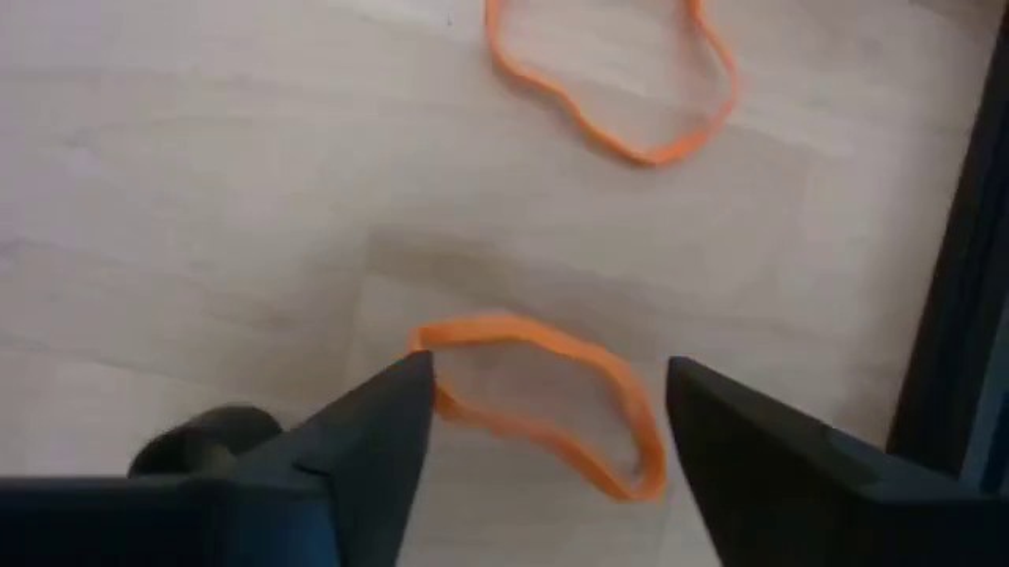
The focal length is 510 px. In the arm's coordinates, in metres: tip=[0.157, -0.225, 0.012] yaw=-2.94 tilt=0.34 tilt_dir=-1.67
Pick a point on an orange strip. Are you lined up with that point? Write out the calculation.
Orange strip: at (656, 156)
Spot straight below the gripper: (541, 356)
Error right in the image: about 0.029 m
Error up in the image: about 0.050 m
Image right, in the arm's axes = (cos(yaw), sin(yaw)) = (cos(-2.94), sin(-2.94)) = (-0.980, -0.200)
Image up, in the arm's axes = (-sin(yaw), cos(yaw)) = (0.200, -0.980)
Move = error right * image right + error up * image up = 0.029 * (-0.980, -0.200) + 0.050 * (0.200, -0.980) = (-0.018, -0.055) m
Target = tip + move = (0.157, -0.225) + (-0.018, -0.055) = (0.139, -0.280) m
Length of the move = sqrt((-0.018)^2 + (-0.055)^2) = 0.058 m
Lined up (within 0.02 m)? 0.058 >= 0.02, so no
